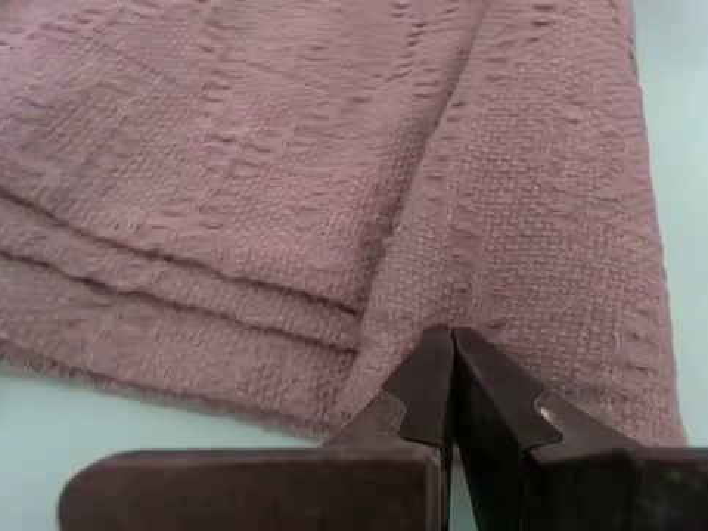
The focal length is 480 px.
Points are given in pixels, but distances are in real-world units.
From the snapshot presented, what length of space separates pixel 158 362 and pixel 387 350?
0.188ft

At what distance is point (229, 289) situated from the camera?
0.128 m

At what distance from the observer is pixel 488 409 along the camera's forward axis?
0.071m

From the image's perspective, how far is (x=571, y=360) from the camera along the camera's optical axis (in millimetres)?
97

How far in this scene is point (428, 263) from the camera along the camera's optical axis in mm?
109

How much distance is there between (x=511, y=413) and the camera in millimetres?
65

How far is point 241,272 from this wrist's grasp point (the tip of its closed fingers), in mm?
57

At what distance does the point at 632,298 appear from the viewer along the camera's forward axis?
0.322 ft

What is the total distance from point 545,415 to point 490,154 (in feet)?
0.229

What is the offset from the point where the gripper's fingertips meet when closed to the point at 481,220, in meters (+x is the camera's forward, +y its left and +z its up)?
(0.002, -0.008, 0.031)

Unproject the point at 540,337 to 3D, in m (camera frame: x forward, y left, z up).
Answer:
(0.100, -0.040, -0.016)

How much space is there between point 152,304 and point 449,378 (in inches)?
3.33

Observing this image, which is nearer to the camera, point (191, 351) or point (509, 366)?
point (509, 366)

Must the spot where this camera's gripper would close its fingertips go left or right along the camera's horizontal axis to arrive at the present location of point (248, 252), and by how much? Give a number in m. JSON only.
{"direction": "left", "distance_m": 0.049}

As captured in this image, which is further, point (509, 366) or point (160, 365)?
point (160, 365)

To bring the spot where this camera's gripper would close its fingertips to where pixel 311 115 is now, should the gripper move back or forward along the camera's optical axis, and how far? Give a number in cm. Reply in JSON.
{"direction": "forward", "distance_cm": 4.3}

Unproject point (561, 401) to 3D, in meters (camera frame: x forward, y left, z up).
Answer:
(0.068, -0.031, -0.020)

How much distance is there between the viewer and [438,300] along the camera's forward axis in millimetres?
107

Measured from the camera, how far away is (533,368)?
0.099 meters

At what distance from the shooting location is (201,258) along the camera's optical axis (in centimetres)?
12.8

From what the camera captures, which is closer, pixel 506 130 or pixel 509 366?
pixel 509 366

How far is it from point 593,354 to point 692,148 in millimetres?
133

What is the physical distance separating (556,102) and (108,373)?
129 mm

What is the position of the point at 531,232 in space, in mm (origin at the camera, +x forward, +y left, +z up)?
(106, -41, 8)

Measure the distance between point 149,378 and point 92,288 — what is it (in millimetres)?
30
